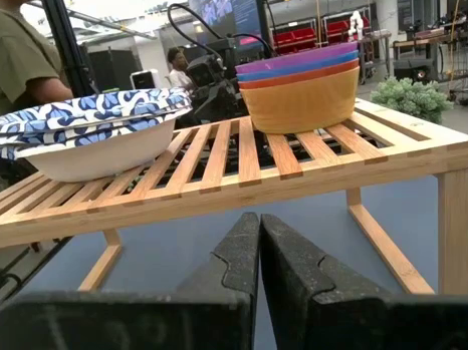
Operator: Is the patterned dish at (x=82, y=112) less than 40 centimetres from where the fingers end?
Robot: Yes.
Operator: In the wrist camera's image, what's the vertical gap between the small purple plastic bowl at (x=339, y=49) and the gripper's pointing direction?
Robot: 5.6 centimetres up relative to the gripper axis.
Operator: how far is the small purple plastic bowl in front of gripper along the direction its pointing
Robot: Roughly 19.2 centimetres ahead of the tips.
